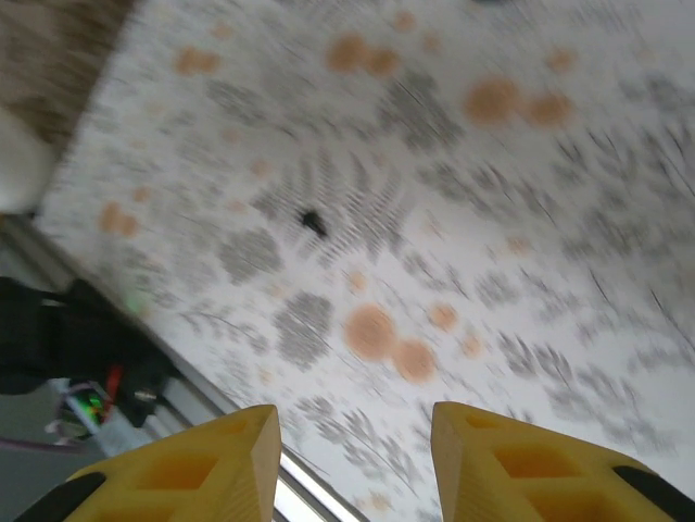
> Depth reading at the point at (x=28, y=266)?
[A] 90.1 cm [B] 55.5 cm
[B] 55.5 cm
> Depth reading at the point at (x=589, y=19)?
[A] 7.6 cm [B] 29.4 cm [C] 3.9 cm [D] 15.0 cm
[B] 29.4 cm
> Depth reading at the point at (x=234, y=423)?
[A] 34.6 cm [B] 16.7 cm [C] 71.5 cm [D] 8.1 cm
[D] 8.1 cm
> Depth reading at the point at (x=83, y=285)?
[A] 31.3 cm [B] 20.2 cm [C] 13.0 cm [D] 48.7 cm
[D] 48.7 cm
> Depth reading at the point at (x=441, y=275)?
[A] 30.7 cm [B] 10.2 cm [C] 5.9 cm [D] 17.7 cm
[A] 30.7 cm
> Depth reading at the point at (x=19, y=323)?
[A] 78.0 cm [B] 34.6 cm [C] 51.9 cm
[B] 34.6 cm
